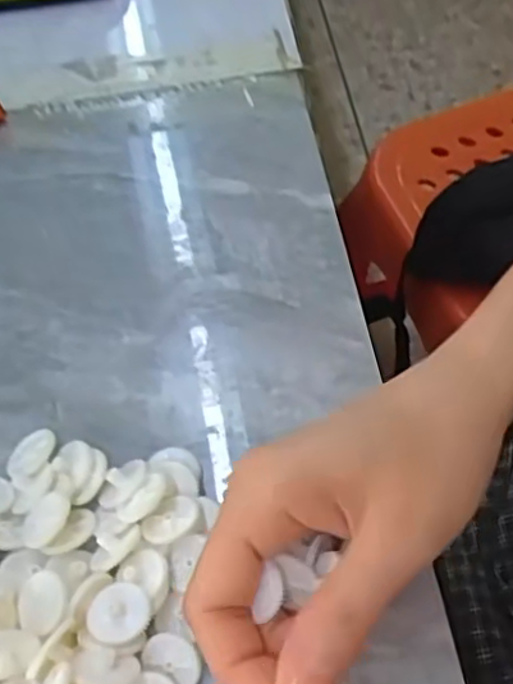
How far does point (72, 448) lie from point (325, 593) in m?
0.135

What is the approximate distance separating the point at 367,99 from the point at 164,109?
4.097ft

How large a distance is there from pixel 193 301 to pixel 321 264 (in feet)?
0.193

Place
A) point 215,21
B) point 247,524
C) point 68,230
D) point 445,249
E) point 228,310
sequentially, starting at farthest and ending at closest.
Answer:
1. point 445,249
2. point 215,21
3. point 68,230
4. point 228,310
5. point 247,524

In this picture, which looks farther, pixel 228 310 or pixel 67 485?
pixel 228 310

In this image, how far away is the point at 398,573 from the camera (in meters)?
0.203

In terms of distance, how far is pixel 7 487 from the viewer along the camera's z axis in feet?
0.973

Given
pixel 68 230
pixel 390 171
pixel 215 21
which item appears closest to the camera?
pixel 68 230

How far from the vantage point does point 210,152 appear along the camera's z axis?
0.390 m

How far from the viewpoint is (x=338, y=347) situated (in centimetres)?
32.2

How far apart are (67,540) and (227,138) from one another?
21.2 centimetres

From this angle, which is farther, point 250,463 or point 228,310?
point 228,310

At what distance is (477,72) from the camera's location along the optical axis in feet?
5.149

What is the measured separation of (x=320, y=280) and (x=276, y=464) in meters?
0.141

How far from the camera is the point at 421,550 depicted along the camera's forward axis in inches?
8.09

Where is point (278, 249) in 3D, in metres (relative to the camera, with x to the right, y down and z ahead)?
(0.012, -0.039, 0.354)

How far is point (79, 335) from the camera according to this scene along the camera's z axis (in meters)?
0.342

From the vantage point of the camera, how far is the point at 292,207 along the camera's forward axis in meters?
0.369

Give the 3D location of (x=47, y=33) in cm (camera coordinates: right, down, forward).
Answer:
(-10.0, -15.0, 44.0)

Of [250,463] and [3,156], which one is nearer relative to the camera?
[250,463]

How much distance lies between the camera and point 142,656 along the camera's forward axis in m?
0.255

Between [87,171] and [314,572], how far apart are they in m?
0.241

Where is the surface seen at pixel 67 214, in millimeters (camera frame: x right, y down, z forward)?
(-83, -54, 382)
